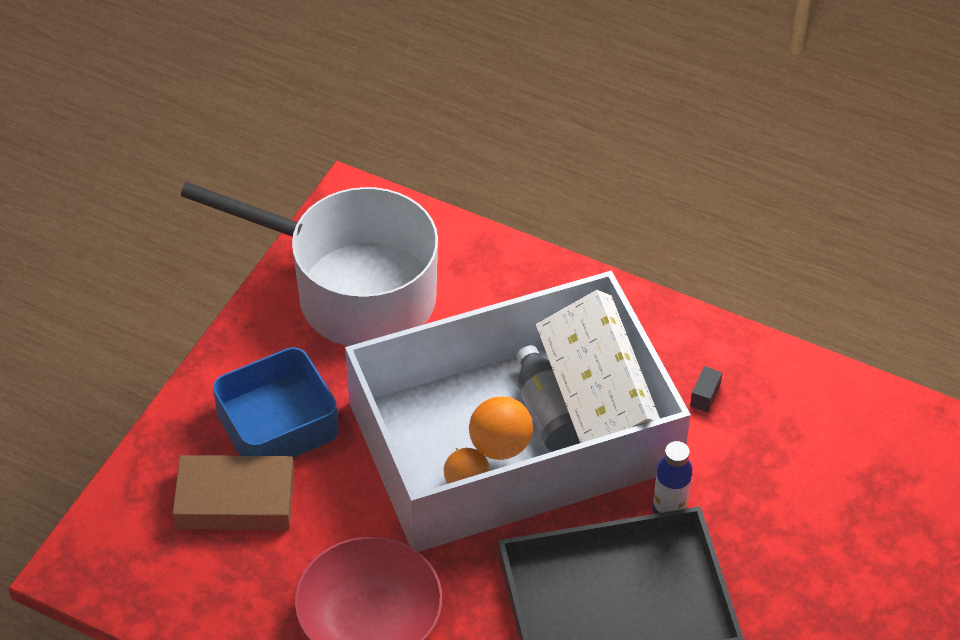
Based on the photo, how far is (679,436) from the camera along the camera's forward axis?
274.0cm

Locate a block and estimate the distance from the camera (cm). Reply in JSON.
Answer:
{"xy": [706, 389], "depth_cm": 284.9}

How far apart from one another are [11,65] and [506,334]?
1735 millimetres

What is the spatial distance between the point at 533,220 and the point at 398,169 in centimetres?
28.7

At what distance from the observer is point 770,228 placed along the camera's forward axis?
3.947 m

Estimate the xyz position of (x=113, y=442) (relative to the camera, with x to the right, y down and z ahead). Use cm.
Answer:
(-62.9, 21.0, 362.6)

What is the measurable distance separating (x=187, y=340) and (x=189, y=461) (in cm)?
102.6

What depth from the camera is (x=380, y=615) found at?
8.707 feet

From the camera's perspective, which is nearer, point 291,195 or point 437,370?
point 437,370

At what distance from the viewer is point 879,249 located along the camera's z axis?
12.847 ft

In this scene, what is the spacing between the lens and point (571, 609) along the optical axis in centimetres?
266.2

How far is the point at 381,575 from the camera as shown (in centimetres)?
268.7

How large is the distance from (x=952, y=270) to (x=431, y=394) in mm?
1388

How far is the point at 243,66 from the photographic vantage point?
421.4 cm

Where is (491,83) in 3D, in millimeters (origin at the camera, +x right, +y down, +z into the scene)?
(23, -468, 4187)

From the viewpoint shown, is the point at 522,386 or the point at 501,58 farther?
the point at 501,58

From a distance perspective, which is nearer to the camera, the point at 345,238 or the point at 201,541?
the point at 201,541

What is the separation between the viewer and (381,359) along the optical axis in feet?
9.229

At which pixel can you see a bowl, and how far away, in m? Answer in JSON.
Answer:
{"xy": [368, 592], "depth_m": 2.675}
